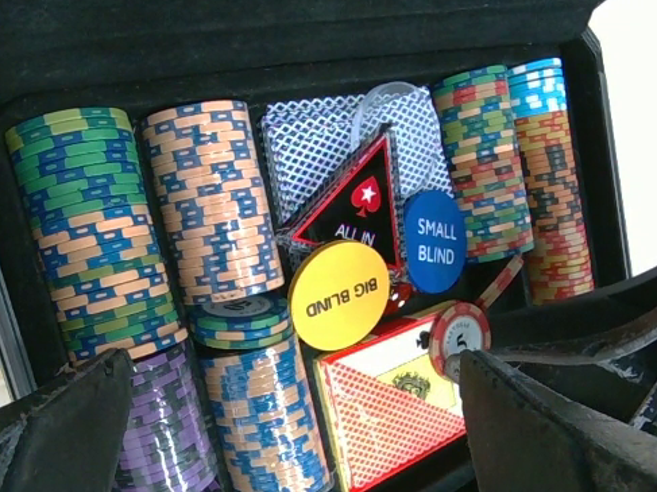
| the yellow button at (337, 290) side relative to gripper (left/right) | Right |
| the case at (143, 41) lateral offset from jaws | 2 inches to the left |
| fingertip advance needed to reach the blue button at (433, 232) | 5 inches |
